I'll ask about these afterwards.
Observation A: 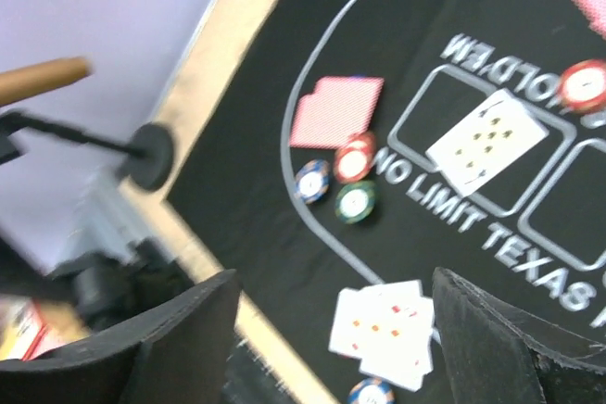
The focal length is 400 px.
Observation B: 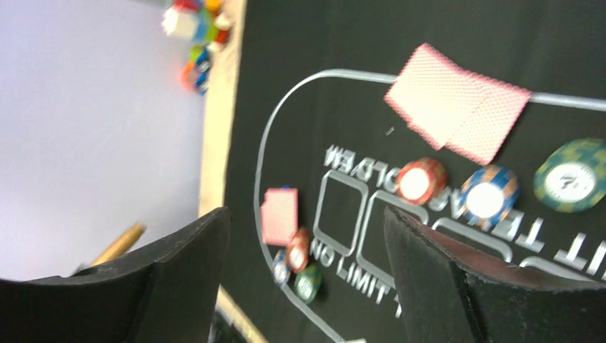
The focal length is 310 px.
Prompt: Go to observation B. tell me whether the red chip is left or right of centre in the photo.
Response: right

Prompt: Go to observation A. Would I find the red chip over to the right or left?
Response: right

